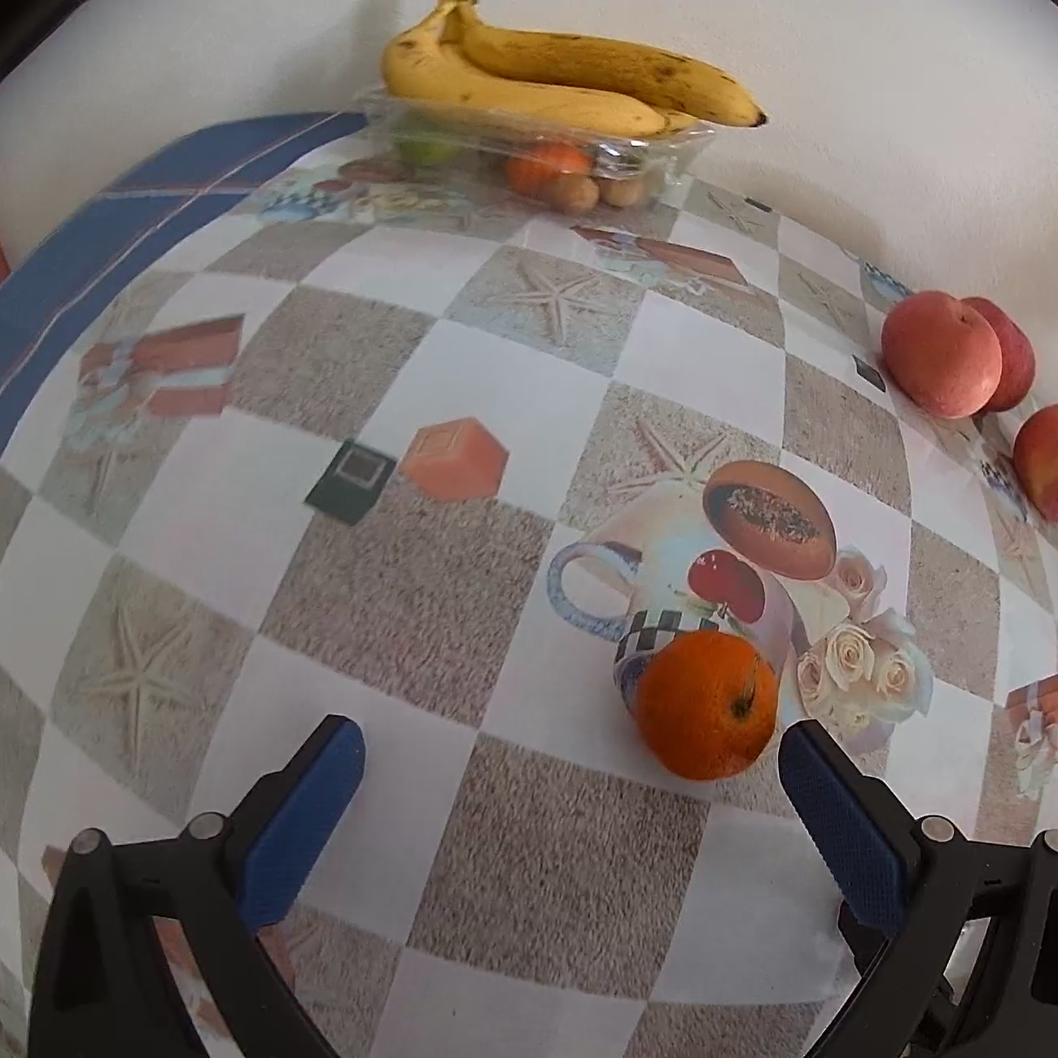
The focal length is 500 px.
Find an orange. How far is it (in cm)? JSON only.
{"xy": [706, 696], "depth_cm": 10.5}
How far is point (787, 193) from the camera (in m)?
0.260
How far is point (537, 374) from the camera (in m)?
0.161
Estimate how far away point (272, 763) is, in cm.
10.5
